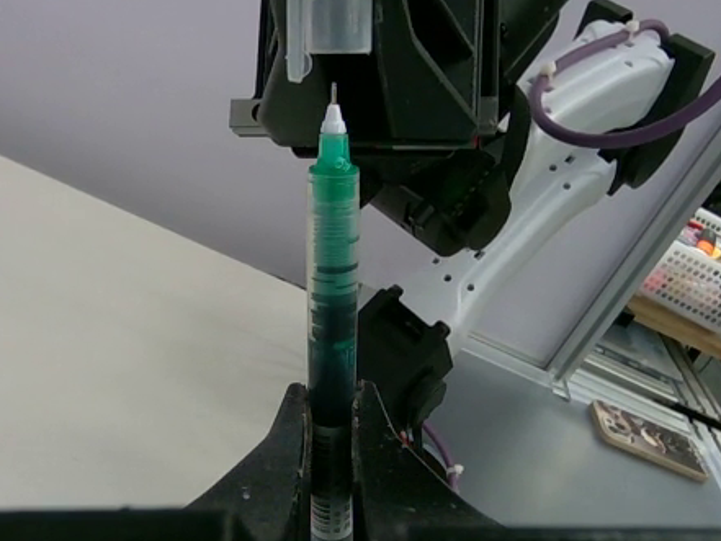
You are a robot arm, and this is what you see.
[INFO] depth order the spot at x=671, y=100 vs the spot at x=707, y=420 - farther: spot at x=707, y=420
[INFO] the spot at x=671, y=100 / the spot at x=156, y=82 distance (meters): 0.54
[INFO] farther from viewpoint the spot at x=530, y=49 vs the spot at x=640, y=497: spot at x=640, y=497
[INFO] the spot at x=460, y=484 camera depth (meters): 0.58
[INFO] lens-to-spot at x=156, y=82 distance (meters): 0.74
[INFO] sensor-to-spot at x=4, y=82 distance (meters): 0.76
